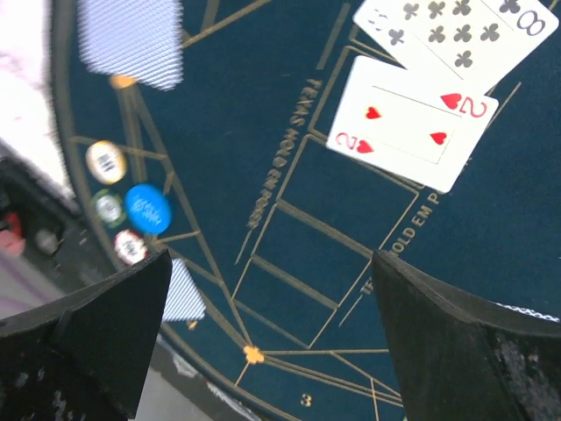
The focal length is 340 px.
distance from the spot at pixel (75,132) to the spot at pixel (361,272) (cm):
29.8
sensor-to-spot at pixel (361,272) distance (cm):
27.7
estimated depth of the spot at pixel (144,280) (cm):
12.2
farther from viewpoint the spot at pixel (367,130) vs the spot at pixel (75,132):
spot at pixel (75,132)
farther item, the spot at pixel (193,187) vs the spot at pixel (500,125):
spot at pixel (193,187)
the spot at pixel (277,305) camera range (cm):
32.4
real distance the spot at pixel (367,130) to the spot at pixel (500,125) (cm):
7.8
